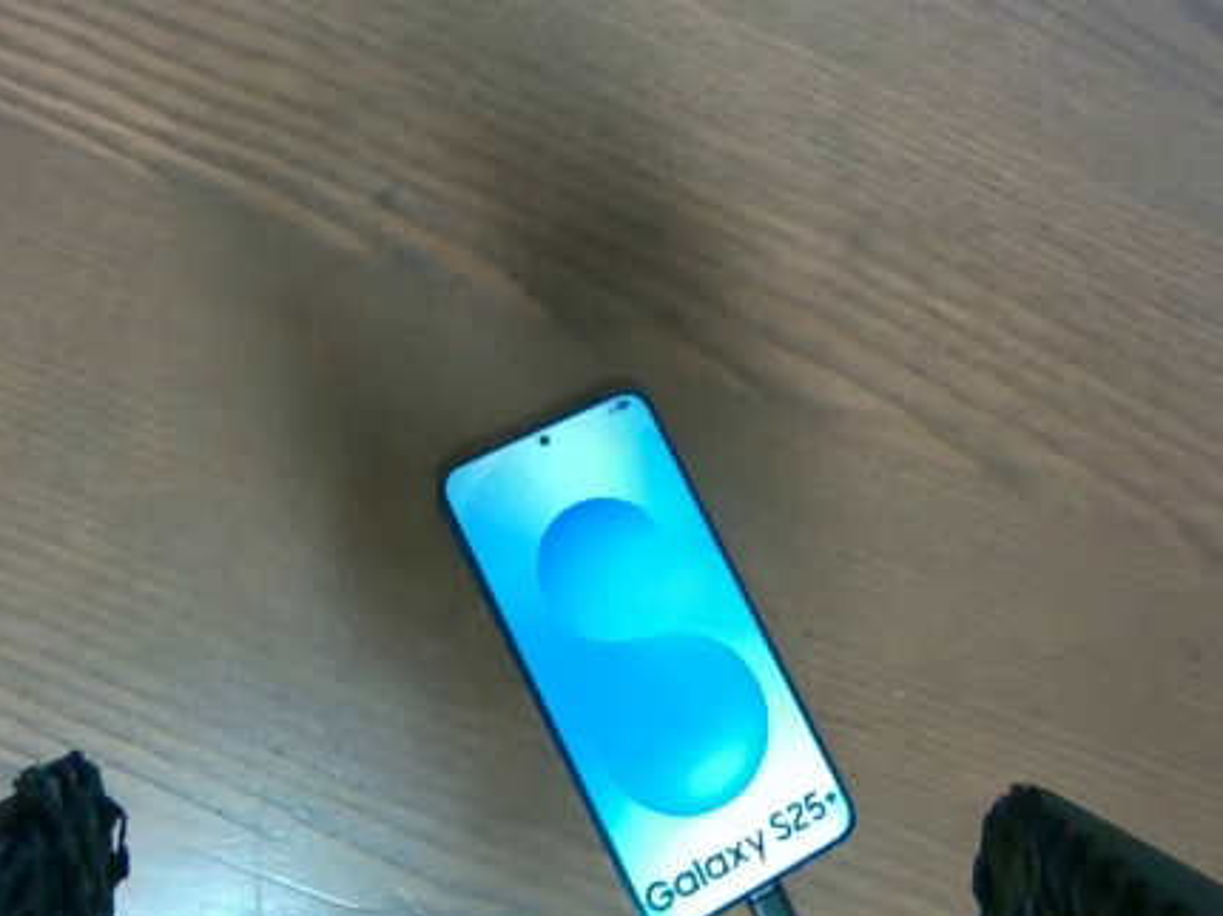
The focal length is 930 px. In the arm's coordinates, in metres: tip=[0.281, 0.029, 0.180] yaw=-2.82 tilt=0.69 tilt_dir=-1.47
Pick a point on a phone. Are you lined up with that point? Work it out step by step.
Phone: pixel (706, 780)
Where the gripper would land if it went straight down: (429, 758)
Gap right in the picture ~ 0.083 m
Gap up in the picture ~ -0.006 m
Picture right, in the arm's axes = (cos(yaw), sin(yaw)) = (cos(-2.82), sin(-2.82)) = (-0.949, -0.316)
Picture up, in the arm's axes = (-sin(yaw), cos(yaw)) = (0.316, -0.949)
Move = gap right * picture right + gap up * picture up = 0.083 * (-0.949, -0.316) + (-0.006) * (0.316, -0.949) = (-0.081, -0.021) m
New position = tip + move = (0.281, 0.029) + (-0.081, -0.021) = (0.200, 0.008) m
Distance to move = sqrt((-0.081)**2 + (-0.021)**2) = 0.084 m
Lined up (within 0.02 m)? 0.084 >= 0.02, so no
